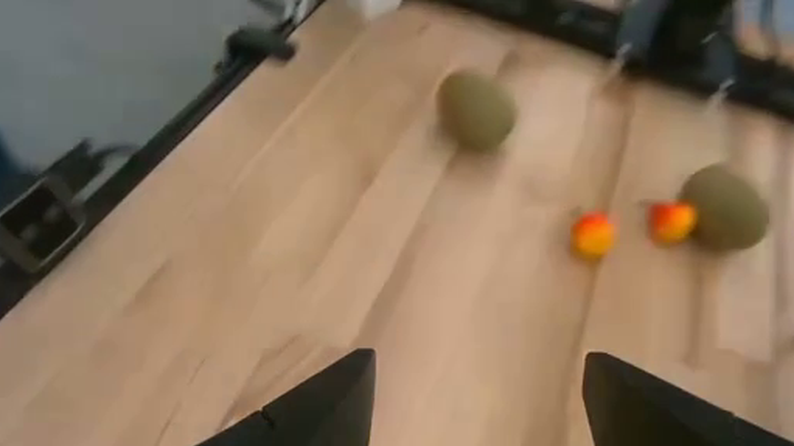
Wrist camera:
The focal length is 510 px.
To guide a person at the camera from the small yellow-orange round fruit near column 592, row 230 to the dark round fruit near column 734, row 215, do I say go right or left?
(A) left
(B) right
B
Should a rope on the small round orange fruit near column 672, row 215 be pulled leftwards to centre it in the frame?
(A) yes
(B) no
A
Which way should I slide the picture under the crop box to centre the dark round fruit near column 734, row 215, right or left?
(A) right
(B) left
B
